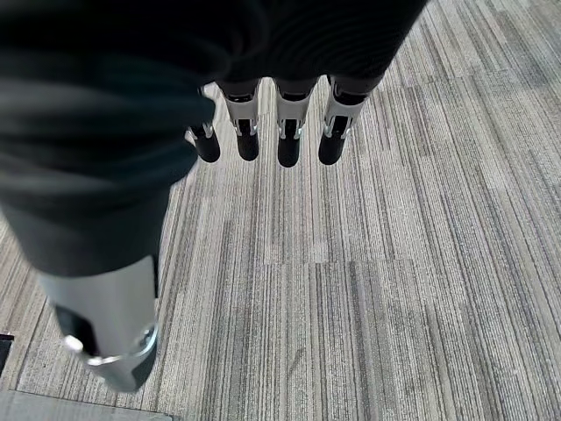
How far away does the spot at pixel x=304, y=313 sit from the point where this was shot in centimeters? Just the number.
52.6
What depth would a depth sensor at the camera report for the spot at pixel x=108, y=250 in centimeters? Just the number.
6.1
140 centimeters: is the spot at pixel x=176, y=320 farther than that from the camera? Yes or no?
no
